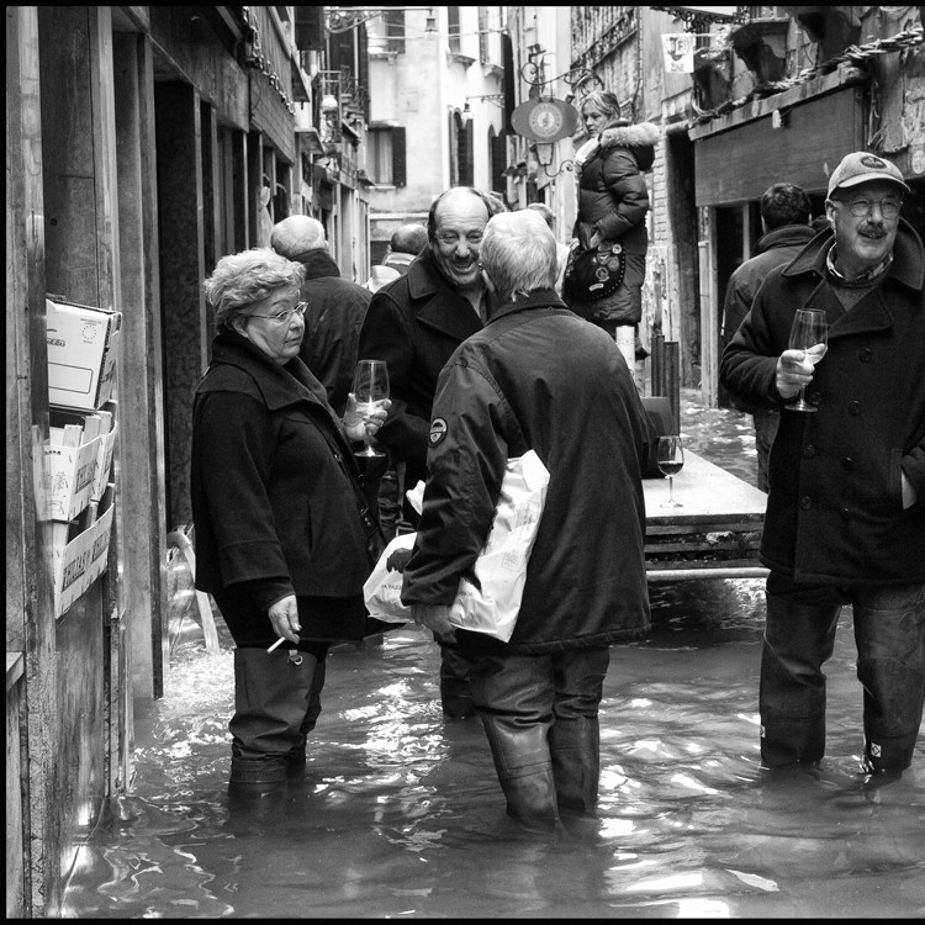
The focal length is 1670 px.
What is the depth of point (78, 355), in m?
4.328
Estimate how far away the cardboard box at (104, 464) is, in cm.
455.1
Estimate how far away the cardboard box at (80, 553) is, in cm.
435.9
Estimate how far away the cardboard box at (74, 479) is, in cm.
399.6
